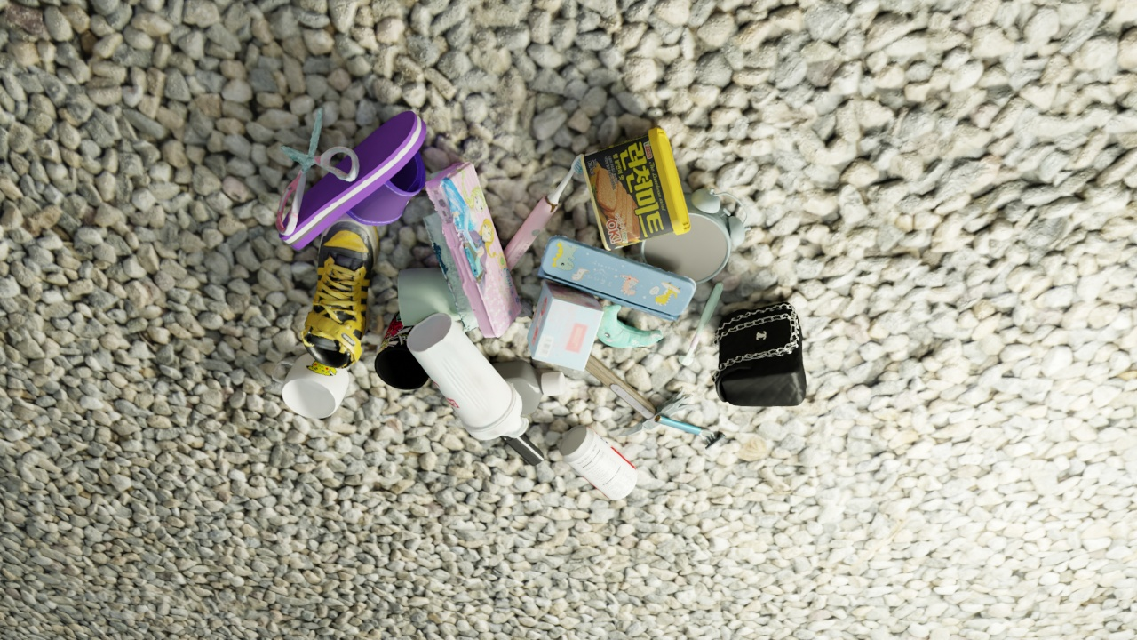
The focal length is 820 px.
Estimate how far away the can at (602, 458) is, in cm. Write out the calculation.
Edge pixels: (564, 434), (632, 490)
Real size parallel to the image plane: about 14.6 cm
Size in pixels = sqrt((632 - 564)^2 + (490 - 434)^2) = 88 px
Depth = focal length * real size / size in pixels = 820 * 14.6 / 88 = 136.0 cm
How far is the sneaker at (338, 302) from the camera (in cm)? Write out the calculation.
Edge pixels: (355, 221), (323, 365)
Real size parallel to the image plane: about 21.1 cm
Size in pixels = sqrt((355 - 323)^2 + (365 - 221)^2) = 148 px
Depth = focal length * real size / size in pixels = 820 * 21.1 / 148 = 116.9 cm
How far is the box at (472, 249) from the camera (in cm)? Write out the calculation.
Edge pixels: (444, 169), (504, 333)
Real size parallel to the image plane: about 23.4 cm
Size in pixels = sqrt((504 - 444)^2 + (333 - 169)^2) = 175 px
Depth = focal length * real size / size in pixels = 820 * 23.4 / 175 = 109.6 cm
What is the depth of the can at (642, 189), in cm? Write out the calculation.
Edge pixels: (653, 127), (682, 234)
Real size parallel to the image plane: about 13.8 cm
Size in pixels = sqrt((682 - 653)^2 + (234 - 127)^2) = 111 px
Depth = focal length * real size / size in pixels = 820 * 13.8 / 111 = 101.9 cm
